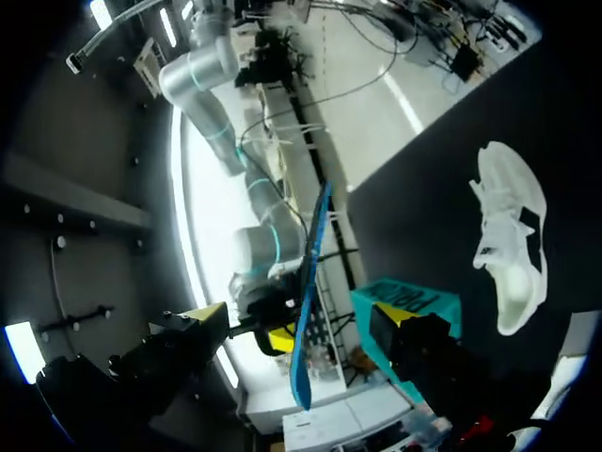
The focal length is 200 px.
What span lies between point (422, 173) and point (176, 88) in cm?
60.8

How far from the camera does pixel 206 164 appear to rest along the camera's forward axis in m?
3.113

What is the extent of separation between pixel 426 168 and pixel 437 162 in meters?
0.042

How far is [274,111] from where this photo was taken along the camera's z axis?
10.695 ft

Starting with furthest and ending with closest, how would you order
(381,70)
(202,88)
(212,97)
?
(381,70)
(212,97)
(202,88)

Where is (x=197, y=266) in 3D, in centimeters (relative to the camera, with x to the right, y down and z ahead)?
(-172.1, 59.3, 293.2)

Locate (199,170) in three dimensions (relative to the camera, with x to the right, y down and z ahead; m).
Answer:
(-1.796, -1.066, 3.087)

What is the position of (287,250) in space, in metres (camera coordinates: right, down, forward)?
(-0.031, 0.044, 0.440)

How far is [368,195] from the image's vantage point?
71.9 centimetres

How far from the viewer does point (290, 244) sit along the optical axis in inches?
17.42

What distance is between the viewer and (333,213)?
301.7 centimetres

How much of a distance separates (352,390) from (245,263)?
10.946ft

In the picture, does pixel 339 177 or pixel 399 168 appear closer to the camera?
pixel 399 168

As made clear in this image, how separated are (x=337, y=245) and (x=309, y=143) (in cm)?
187.3

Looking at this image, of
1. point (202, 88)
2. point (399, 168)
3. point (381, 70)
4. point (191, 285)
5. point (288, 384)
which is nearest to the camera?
point (202, 88)

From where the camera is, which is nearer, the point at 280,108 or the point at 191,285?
the point at 191,285

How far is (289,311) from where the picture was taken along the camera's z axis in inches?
11.47

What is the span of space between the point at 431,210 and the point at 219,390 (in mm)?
3798

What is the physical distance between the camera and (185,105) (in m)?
0.324

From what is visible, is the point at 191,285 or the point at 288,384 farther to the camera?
the point at 288,384

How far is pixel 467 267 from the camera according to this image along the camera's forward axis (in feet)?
1.056

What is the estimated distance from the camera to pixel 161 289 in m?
2.500

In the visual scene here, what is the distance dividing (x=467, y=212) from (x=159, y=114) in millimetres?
4569
